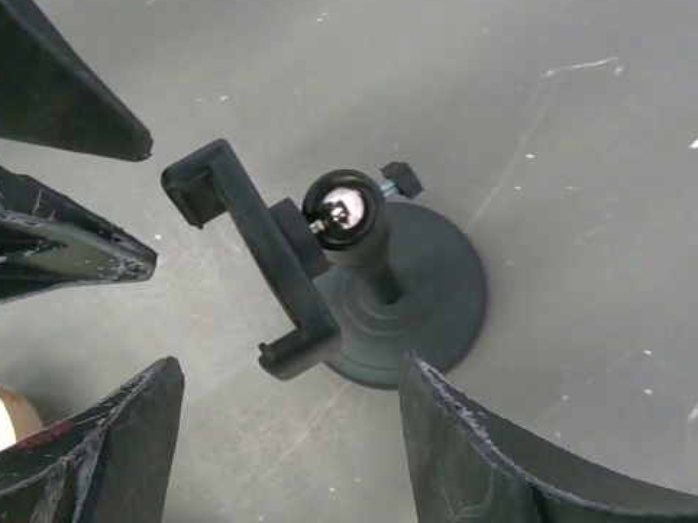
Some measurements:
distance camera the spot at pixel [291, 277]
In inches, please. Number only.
6
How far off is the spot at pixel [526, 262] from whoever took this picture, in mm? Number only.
340
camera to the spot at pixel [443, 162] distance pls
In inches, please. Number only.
14
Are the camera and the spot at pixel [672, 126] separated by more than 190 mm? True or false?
True.
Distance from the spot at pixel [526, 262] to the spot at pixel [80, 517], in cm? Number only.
30
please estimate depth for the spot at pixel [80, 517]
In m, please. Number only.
0.08
